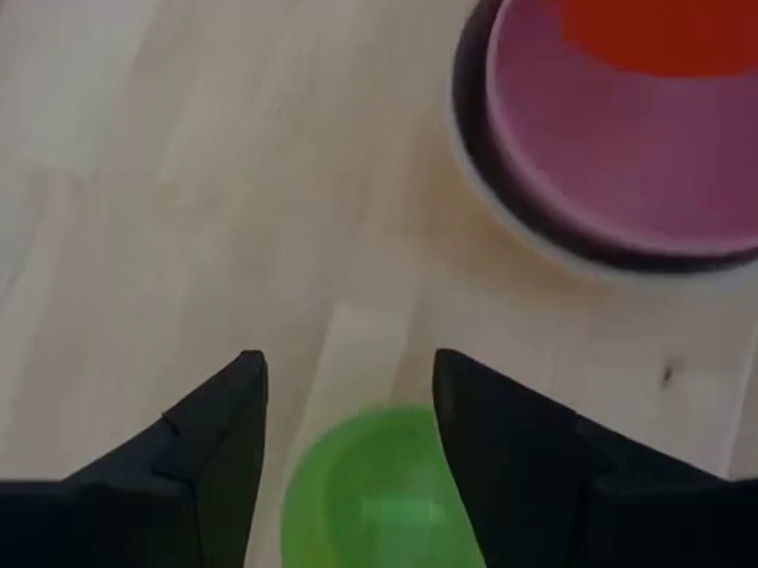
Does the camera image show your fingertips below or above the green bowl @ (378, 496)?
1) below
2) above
2
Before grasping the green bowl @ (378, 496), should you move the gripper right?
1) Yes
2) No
1
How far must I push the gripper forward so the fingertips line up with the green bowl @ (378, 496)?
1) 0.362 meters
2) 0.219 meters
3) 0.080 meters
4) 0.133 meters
4
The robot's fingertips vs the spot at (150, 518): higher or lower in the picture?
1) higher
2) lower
1
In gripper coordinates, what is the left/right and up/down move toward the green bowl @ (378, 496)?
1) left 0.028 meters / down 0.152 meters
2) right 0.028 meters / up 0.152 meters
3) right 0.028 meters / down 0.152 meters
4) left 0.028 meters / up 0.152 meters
3
